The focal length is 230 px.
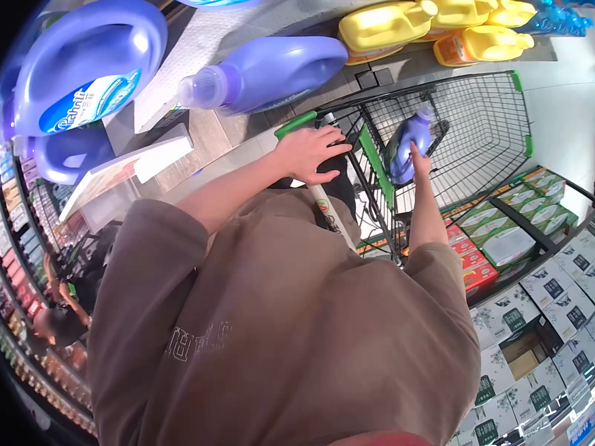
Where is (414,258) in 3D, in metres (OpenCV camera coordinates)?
(0.195, 0.062, 0.348)

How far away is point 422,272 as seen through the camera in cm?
30.9

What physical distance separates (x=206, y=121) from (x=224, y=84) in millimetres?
315

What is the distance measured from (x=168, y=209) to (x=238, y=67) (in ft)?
0.61

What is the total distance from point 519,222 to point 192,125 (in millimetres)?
1607

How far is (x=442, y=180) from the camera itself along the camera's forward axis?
2.548 feet

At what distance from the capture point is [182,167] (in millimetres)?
542

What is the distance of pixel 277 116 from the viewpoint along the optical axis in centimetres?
47.6

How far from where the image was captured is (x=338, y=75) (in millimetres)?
413

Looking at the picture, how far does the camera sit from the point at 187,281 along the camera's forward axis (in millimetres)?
221

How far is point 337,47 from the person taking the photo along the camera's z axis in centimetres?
24.5

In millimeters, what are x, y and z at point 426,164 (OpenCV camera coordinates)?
(364, -168, 563)

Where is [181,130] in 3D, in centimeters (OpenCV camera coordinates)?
(-29.6, -22.7, 48.7)

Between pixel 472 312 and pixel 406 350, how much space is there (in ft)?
2.77

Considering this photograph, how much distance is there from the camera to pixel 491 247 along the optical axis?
0.88 m

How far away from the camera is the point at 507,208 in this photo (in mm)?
996
